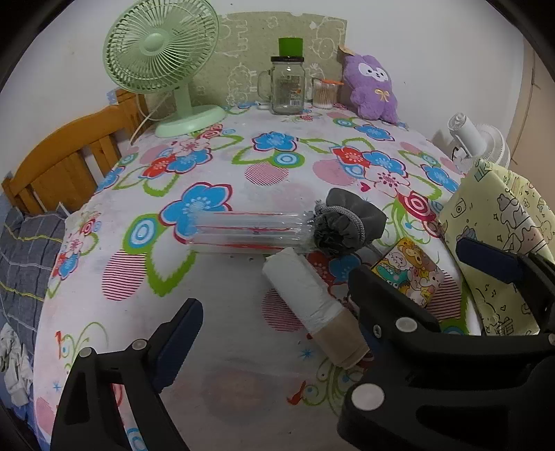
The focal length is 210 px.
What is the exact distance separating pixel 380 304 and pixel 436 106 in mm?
872

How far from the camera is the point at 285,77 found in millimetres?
346

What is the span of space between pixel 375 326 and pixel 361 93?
539 mm

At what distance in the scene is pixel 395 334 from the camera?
5.3cm

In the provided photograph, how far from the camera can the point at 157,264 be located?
0.168 meters

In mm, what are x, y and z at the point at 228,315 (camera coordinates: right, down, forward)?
(-36, 52, 142)

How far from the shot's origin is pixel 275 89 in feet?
1.203

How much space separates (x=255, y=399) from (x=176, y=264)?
12.5 cm

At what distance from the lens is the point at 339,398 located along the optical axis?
104mm

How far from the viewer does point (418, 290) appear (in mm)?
127

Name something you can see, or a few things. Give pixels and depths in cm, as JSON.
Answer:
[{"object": "brown card tube", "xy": [309, 301], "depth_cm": 13.3}]

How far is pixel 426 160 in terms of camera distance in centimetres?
30.7

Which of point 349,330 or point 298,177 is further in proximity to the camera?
point 298,177

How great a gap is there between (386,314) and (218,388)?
0.110 meters

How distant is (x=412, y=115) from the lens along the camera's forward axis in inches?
21.48

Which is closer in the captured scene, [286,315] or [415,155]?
[286,315]

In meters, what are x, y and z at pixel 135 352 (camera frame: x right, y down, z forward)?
(-0.057, 0.043, 0.061)

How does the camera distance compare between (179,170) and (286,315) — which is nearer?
(286,315)
